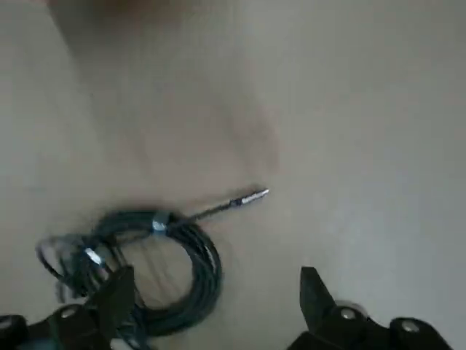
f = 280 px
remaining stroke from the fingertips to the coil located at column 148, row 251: 11.3 centimeters.
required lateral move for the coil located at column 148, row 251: Left.
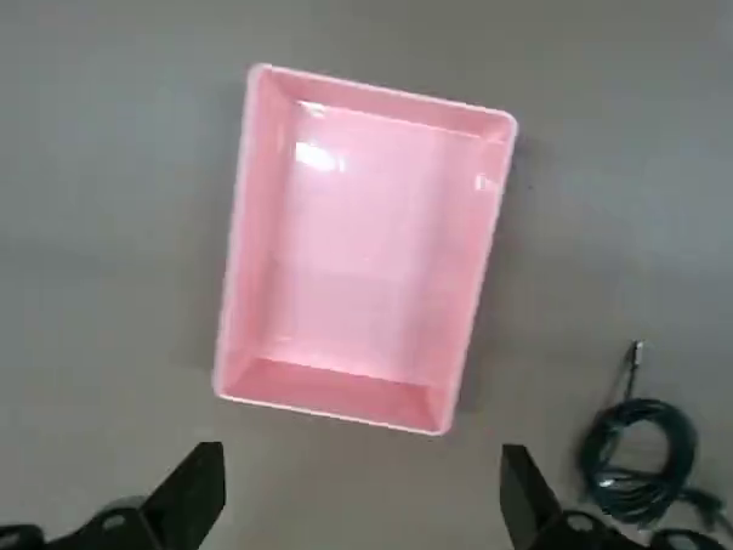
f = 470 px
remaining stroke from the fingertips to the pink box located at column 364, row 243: 38.6 centimeters.
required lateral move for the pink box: Left.
